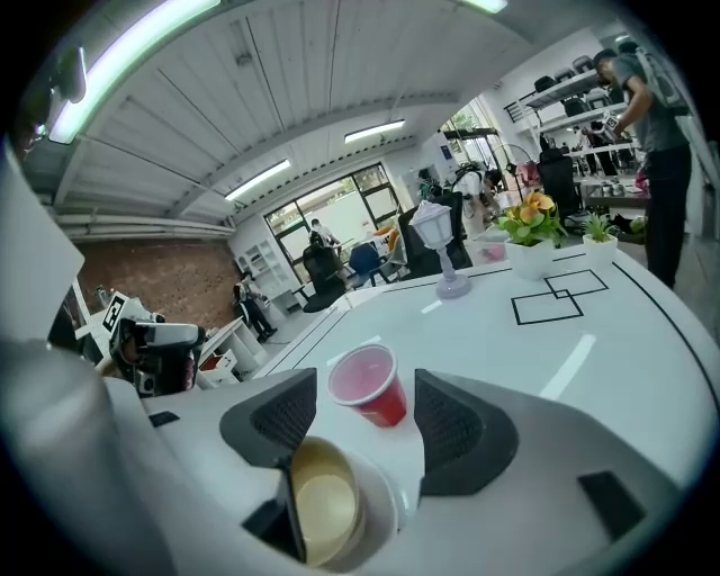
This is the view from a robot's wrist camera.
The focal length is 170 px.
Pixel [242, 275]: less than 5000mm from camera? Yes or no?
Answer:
yes
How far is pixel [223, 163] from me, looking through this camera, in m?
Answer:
1.743m
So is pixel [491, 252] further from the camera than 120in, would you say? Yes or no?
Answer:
no
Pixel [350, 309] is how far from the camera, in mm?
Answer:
503mm
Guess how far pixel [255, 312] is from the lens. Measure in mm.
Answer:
3092mm
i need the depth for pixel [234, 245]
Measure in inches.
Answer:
138.2in
